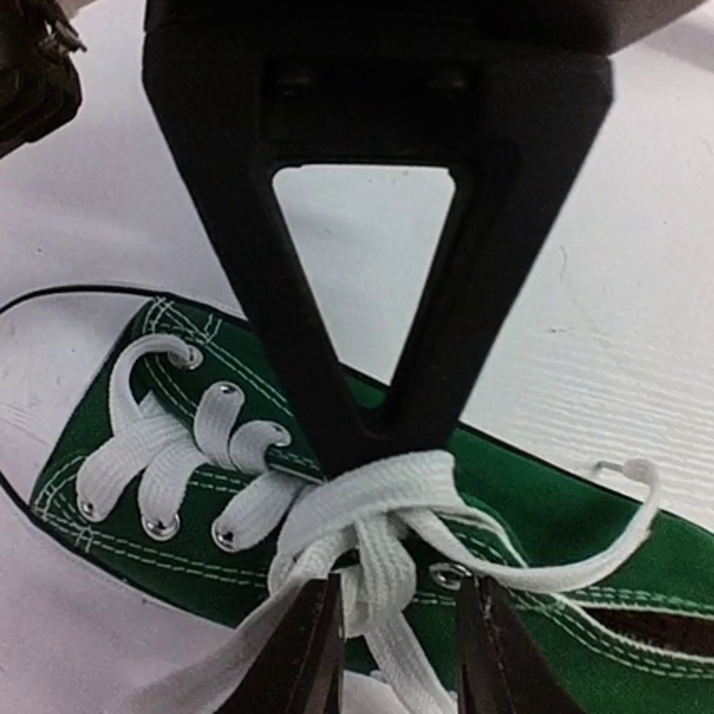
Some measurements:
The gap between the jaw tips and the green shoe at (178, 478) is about 5.8 cm.
